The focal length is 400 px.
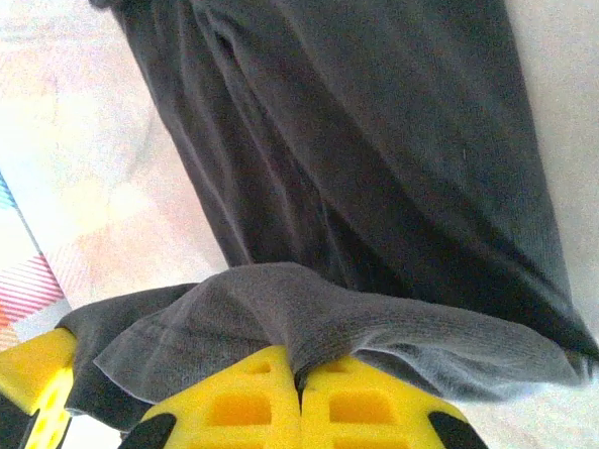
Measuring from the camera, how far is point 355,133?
0.639 ft

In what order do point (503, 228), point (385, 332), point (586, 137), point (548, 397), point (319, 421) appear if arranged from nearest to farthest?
point (319, 421)
point (385, 332)
point (586, 137)
point (503, 228)
point (548, 397)

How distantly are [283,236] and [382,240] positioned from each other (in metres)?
0.071

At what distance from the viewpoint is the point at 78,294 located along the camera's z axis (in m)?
0.592

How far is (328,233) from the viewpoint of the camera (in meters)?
0.222

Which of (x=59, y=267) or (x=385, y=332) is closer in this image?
(x=385, y=332)

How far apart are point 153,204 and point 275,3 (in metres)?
0.218

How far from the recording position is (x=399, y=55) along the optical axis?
167 mm

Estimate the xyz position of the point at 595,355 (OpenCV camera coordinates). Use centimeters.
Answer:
(12.4, 5.5, 16.8)

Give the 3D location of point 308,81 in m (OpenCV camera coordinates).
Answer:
(0.005, -0.072, 0.198)

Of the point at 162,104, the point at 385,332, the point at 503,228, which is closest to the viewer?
the point at 385,332

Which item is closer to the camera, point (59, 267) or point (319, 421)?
point (319, 421)

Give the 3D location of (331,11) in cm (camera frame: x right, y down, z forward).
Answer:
(1.4, -9.4, 17.4)

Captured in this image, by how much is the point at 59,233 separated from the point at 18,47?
0.805ft

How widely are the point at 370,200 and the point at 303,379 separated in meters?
0.136

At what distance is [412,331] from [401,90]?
114 mm

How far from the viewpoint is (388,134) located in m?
0.181

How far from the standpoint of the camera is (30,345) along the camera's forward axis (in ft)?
0.609

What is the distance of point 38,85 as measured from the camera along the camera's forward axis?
39.9 centimetres

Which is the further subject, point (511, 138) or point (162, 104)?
point (162, 104)

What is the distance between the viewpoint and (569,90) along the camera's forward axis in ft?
0.460

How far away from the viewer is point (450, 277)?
0.190 metres
